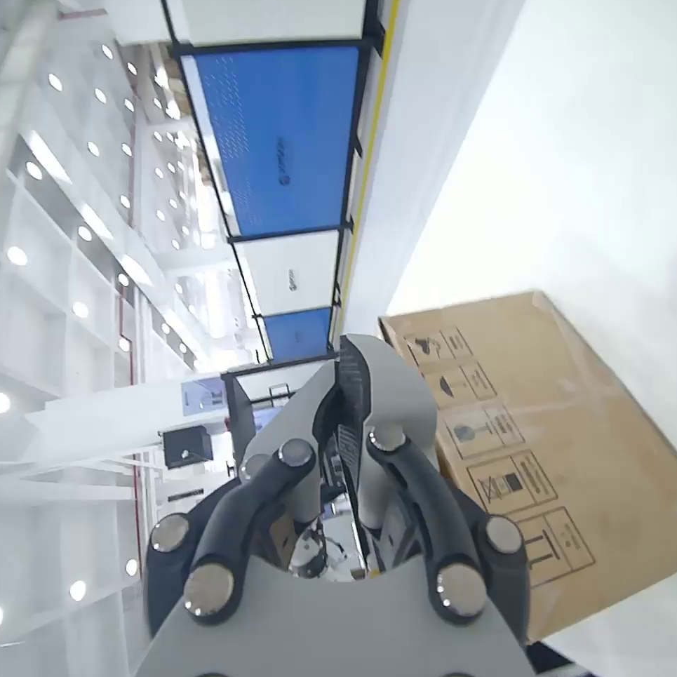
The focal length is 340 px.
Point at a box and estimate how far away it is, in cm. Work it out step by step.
Pixel: (541, 434)
Opposite edges: (482, 300), (636, 592)
Apparent size = sqrt((636 - 482)^2 + (592 - 300)^2) = 330 px
True size: about 21.8 cm
Depth = focal length * true size / apparent size = 340 * 21.8 / 330 = 22.5 cm
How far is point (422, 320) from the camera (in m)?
0.28
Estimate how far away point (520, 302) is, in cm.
30.0
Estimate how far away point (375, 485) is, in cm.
8.4
